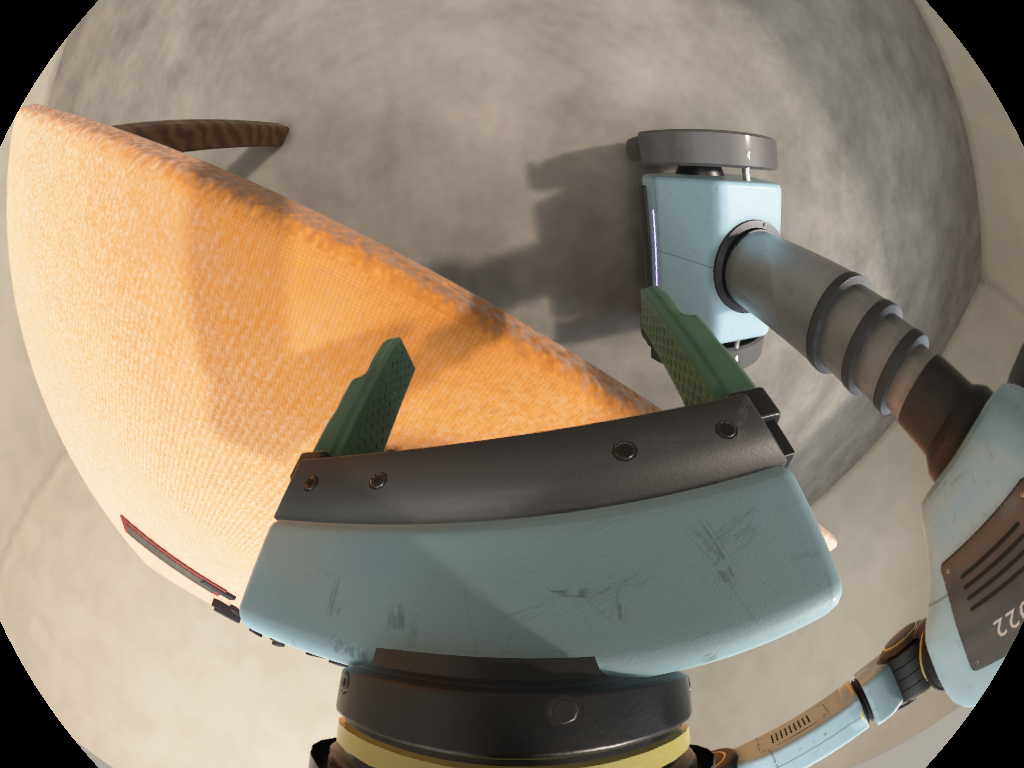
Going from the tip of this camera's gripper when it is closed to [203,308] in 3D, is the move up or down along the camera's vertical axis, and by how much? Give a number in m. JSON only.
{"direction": "up", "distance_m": 0.028}

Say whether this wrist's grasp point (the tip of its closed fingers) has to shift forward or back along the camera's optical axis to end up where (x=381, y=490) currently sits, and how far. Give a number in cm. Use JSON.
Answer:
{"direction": "back", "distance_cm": 8.6}

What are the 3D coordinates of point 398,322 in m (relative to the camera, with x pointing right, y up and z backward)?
(-0.065, 0.035, -0.184)

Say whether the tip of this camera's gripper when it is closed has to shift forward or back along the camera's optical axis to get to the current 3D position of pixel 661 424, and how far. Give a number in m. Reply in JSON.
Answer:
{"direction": "back", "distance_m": 0.090}

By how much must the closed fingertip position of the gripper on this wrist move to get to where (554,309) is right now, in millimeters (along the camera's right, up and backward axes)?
(120, 193, -821)

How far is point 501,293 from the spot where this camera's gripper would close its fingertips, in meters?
0.82

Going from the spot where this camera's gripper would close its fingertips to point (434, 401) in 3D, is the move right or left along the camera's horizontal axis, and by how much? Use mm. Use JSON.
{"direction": "left", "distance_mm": 54}

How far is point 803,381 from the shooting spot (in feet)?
3.88

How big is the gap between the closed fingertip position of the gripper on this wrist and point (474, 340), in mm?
51

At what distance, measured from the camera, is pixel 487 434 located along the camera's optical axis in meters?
0.24

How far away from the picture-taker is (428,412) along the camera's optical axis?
223 millimetres

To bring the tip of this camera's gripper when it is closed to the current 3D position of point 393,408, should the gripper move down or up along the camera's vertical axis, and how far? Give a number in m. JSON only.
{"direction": "down", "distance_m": 0.035}

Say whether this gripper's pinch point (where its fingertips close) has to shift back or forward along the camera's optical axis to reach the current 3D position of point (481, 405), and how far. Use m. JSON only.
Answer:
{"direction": "forward", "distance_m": 0.071}

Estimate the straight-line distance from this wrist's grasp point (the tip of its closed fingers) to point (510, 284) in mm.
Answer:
812

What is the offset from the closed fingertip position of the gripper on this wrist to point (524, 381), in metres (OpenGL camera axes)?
(0.004, -0.023, -0.061)

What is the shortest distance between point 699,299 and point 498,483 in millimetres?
709

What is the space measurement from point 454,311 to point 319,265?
3.27 inches

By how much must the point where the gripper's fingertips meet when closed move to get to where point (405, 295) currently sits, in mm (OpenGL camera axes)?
(-62, 24, -26)

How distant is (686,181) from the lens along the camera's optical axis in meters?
0.51

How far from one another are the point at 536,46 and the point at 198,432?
997 mm
